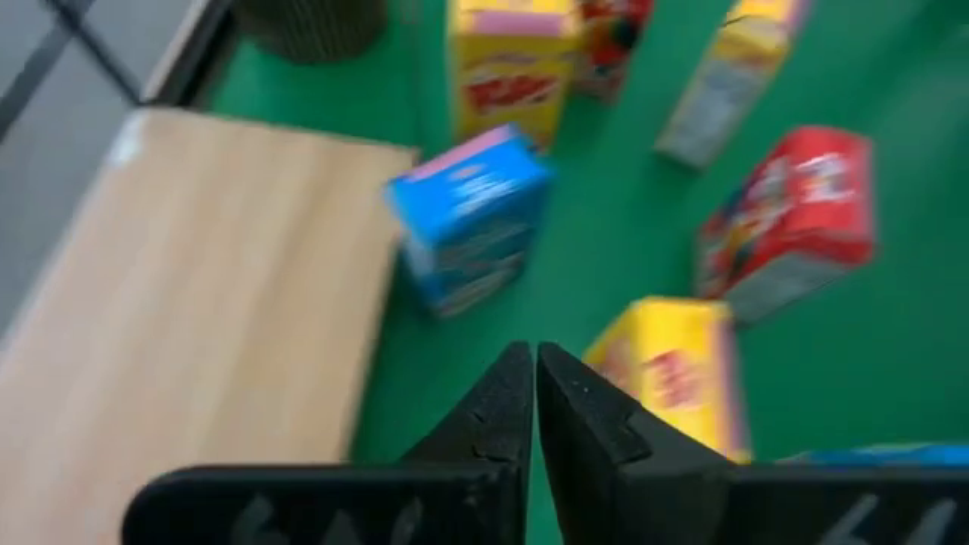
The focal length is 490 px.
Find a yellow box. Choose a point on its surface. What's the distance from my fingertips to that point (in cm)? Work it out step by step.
Where the fingertips would meet: pixel (534, 363), depth ≈ 11.0 cm
Yellow box: pixel (512, 37), depth ≈ 27.9 cm
Ahead = object depth − fingertip depth = 27.9 − 11.0 = 16.9 cm
Right of the fingertips ≈ 0.4 cm
Down from the fingertips ≈ -15.6 cm
Distance = √(ahead² + right² + down²) = √(16.9² + 0.4² + (-15.6)²) = 23.0 cm
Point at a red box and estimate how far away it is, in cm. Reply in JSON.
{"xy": [789, 235], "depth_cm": 24.5}
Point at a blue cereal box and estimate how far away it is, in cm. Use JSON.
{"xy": [470, 199], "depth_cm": 23.0}
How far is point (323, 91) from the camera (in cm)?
40.3
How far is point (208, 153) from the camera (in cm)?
32.0
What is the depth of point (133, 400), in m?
0.258
